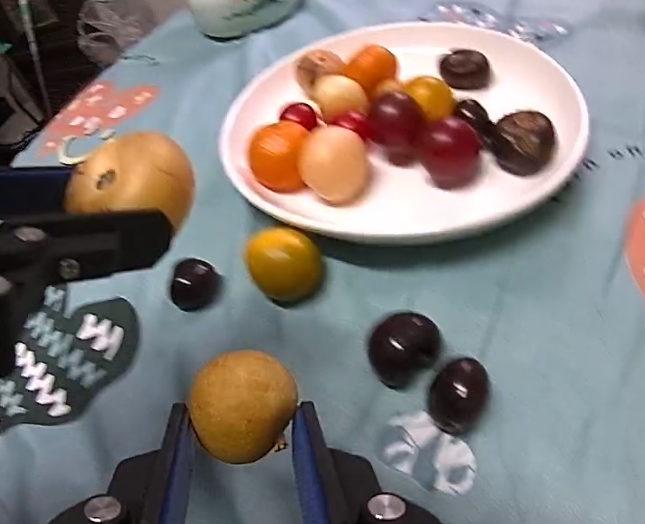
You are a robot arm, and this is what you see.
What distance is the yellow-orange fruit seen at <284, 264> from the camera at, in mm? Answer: 247
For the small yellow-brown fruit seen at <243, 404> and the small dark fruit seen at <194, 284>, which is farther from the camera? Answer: small dark fruit
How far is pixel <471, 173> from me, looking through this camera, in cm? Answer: 28.6
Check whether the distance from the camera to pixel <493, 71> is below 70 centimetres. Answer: yes
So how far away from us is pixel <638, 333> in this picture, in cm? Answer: 20.5
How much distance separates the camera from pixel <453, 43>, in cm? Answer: 36.9
